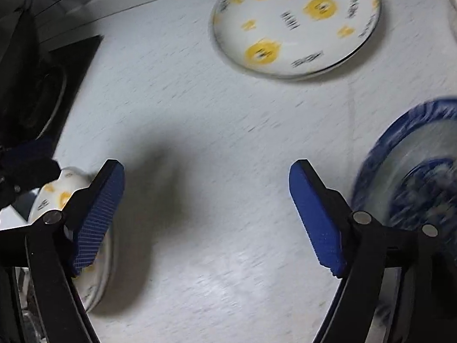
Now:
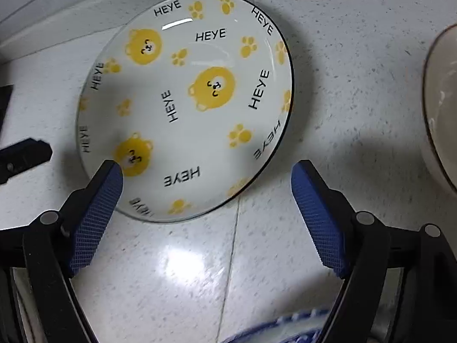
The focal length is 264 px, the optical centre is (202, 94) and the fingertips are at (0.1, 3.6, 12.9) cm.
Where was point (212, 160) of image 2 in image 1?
[328, 46]
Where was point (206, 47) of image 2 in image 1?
out of view
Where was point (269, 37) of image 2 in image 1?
out of view
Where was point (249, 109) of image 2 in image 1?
[348, 18]
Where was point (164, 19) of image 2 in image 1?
out of view
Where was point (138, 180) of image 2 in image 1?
[270, 66]
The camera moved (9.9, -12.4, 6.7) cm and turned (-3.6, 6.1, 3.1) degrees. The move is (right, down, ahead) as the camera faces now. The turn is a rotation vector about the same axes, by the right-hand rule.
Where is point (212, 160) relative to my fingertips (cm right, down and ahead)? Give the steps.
Same point in image 1: (328, 46)
Lens distortion: large, but it mostly cancels out here
Corrected for the turn = (328, 46) rotated by (3.6, -6.1, -3.1) degrees = (293, 25)
Shift in y = 25 - 160 = -135 px
Pixels from centre = 25 - 94 = -69 px
Depth = (focal length · move down - pixels from centre · move ahead) / shift = (264 · (-12.4) - (-69) · 6.7) / (-135) = (-3273.6 - (-462.3)) / (-135) = -2811.3 / (-135) = 20.8 cm
Right of the camera = (x - centre x) · depth / focal length = (212 - 202) · 20.8 / 264 = 0.8 cm
Down from the camera = (y - centre y) · depth / focal length = (160 - 94) · 20.8 / 264 = 5.2 cm
Offset = (right, down, depth) - fingertips = (0.8, 5.2, 20.8) - (0.1, 3.6, 12.9) = (0.7, 1.6, 7.9) cm
Would closing now pinch that exact spot? no
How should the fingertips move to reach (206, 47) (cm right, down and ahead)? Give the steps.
Same point in image 1: out of view, so can't triangulate
Depth ≈ 25.0 cm
Right of the camera = (x - centre x) · depth / focal length = (206 - 202) · 25.0 / 264 = 0.4 cm
Down from the camera = (y - centre y) · depth / focal length = (47 - 94) · 25.0 / 264 = -4.5 cm
Offset = (right, down, depth) - fingertips = (0.4, -4.5, 25.0) - (0.1, 3.6, 12.9) = (0.3, -8.1, 12.1) cm
Would closing now pinch that exact spot? no
